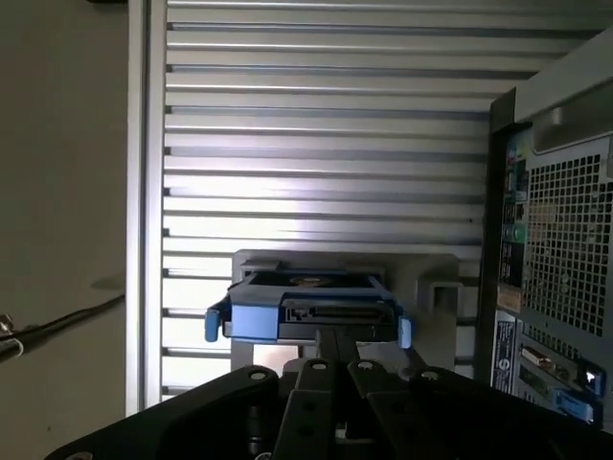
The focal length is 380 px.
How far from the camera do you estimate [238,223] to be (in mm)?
369

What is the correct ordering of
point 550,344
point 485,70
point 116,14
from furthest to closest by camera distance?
point 116,14 > point 485,70 > point 550,344

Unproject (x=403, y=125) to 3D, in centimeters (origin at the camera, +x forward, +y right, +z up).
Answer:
(36.1, 9.2, 10.5)

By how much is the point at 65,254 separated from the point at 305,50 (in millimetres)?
1150

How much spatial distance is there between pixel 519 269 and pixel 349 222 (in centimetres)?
15.2

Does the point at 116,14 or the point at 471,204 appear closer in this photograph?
the point at 471,204

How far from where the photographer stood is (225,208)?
1.210 ft

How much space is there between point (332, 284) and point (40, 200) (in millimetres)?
1244

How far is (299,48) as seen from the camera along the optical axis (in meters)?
0.361

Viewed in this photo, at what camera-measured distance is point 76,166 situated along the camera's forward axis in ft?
3.858

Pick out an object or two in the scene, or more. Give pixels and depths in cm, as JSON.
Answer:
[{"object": "disk", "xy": [311, 310], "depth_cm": 21.7}]

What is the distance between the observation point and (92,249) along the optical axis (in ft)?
3.889

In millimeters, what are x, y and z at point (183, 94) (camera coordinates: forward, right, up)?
(366, -120, 136)

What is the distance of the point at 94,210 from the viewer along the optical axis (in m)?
1.180

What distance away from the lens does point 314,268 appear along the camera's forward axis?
359 mm

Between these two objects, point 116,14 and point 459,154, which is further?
point 116,14

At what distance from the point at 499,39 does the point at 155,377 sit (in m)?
0.469

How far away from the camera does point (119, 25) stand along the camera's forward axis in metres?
1.162
